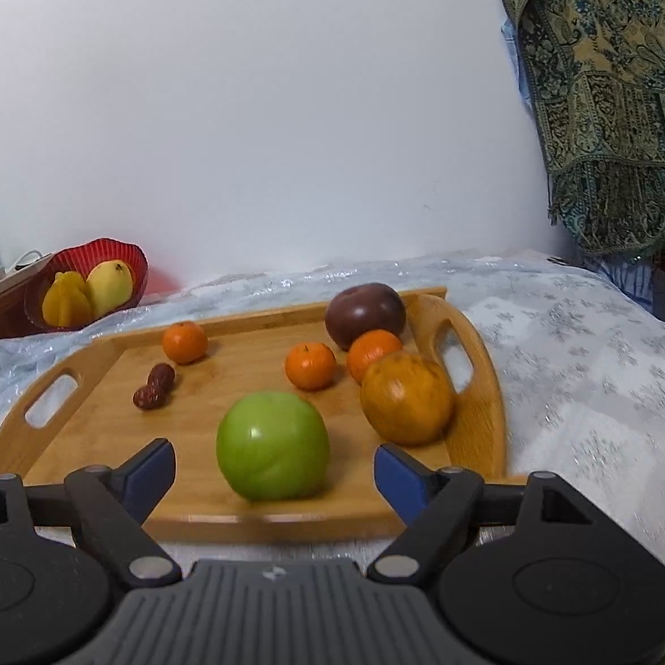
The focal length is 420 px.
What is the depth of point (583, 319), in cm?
32.8
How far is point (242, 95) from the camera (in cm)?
60.6
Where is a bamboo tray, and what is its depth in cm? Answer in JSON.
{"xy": [97, 427], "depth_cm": 32.0}
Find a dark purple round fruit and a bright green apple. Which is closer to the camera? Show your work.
Dark purple round fruit: at (366, 307), depth: about 31.7 cm
Bright green apple: at (273, 447), depth: about 19.1 cm
Depths: 19.1 < 31.7
Answer: bright green apple
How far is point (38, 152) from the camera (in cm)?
68.1
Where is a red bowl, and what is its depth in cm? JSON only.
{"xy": [81, 259], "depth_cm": 71.6}
